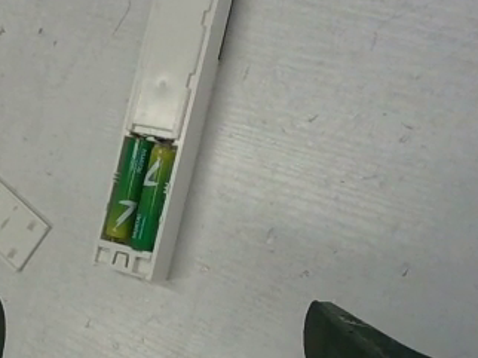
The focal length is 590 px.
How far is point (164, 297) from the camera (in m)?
0.26
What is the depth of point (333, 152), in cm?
23.8
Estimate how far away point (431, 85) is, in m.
0.23
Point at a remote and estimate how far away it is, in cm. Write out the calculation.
Location: (181, 49)
Edges: (132, 89), (207, 107)
Span in pixels = √((207 − 132)² + (107 − 89)²) = 77 px
Actual span ≈ 3.2 cm
Distance from the camera = focal length × actual span / span in pixels = 590 × 3.2 / 77 = 24.5 cm
